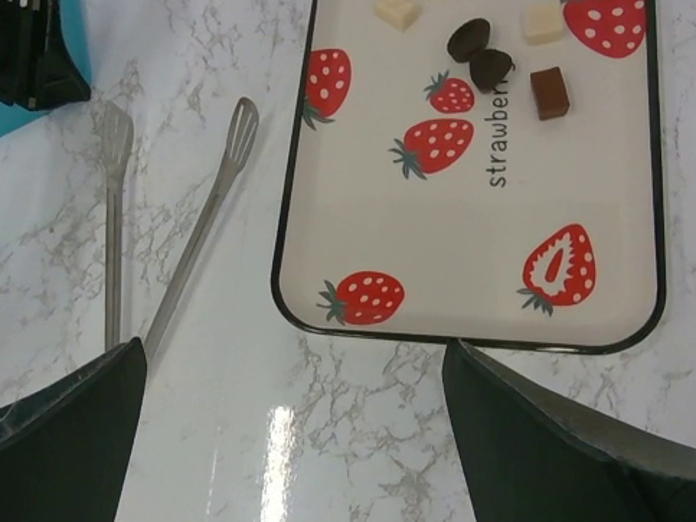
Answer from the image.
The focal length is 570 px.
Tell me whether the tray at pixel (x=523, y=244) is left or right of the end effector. right
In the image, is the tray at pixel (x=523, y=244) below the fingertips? no
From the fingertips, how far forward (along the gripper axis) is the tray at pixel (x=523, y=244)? approx. 19.4 centimeters
